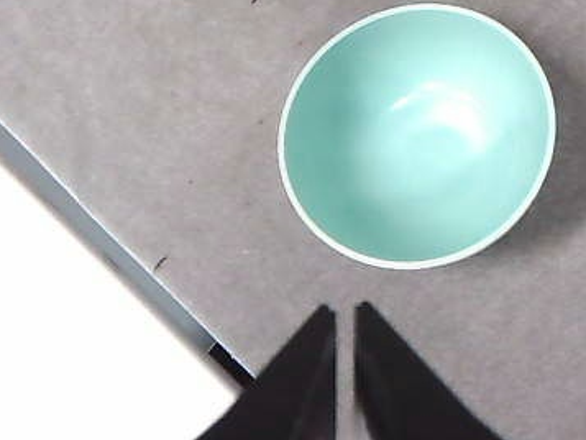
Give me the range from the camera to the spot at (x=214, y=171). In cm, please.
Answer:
Approximately 40.3 centimetres
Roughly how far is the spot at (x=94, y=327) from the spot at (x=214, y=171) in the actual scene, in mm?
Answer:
Approximately 102 millimetres
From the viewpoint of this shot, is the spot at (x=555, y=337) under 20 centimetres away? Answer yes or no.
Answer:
No
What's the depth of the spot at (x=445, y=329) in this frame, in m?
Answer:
Approximately 0.343 metres
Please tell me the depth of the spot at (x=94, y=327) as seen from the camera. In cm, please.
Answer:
Approximately 40.5 centimetres
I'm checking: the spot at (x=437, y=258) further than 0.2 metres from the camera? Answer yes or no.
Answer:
Yes
